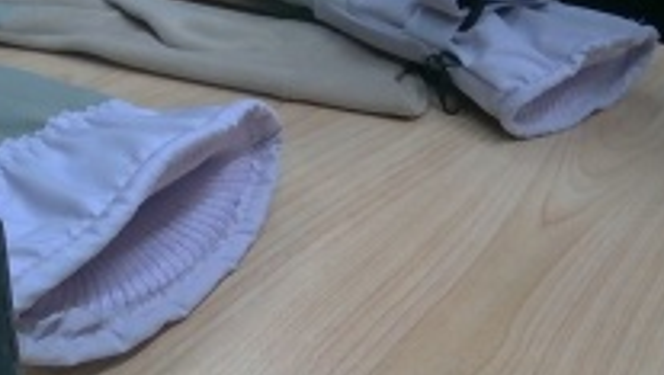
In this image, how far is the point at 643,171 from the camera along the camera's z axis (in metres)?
0.287

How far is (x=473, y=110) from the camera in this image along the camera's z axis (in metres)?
0.326

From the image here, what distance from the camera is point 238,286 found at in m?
0.203

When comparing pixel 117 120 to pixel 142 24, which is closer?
pixel 117 120

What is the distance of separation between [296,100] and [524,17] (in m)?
0.108

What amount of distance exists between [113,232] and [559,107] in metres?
0.216

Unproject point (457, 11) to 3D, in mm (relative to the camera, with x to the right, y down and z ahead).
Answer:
(55, -78, 319)

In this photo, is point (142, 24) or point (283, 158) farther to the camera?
point (142, 24)

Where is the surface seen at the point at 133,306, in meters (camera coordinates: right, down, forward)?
(-0.052, 0.031, 0.179)

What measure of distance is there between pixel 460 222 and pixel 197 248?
0.093 meters

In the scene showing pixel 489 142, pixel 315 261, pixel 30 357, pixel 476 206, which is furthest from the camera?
pixel 489 142

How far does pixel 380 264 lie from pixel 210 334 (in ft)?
0.199

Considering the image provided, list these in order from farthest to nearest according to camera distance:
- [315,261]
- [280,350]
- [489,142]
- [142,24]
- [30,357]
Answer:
[142,24], [489,142], [315,261], [280,350], [30,357]

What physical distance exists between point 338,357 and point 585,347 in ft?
0.225

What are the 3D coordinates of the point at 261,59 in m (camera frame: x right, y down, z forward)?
(-0.035, -0.063, 0.345)

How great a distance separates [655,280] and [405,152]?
0.104m

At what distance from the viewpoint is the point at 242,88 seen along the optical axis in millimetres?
326

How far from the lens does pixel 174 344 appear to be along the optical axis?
18.0cm

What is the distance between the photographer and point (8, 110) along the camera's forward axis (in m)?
0.263

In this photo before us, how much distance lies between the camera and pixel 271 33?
1.230ft

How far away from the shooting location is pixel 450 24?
0.321 meters

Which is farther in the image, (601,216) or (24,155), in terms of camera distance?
(601,216)

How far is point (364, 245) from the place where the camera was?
0.227 metres
